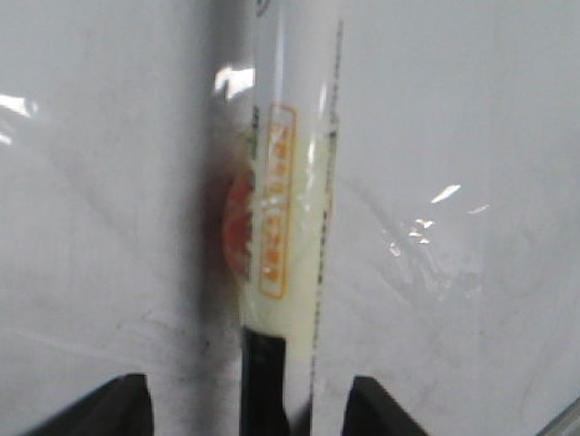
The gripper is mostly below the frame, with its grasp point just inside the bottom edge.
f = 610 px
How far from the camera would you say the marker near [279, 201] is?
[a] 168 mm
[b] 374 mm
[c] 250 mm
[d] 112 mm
d
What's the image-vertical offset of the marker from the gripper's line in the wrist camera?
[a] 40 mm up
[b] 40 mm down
a
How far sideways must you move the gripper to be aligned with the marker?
5 mm to the right.
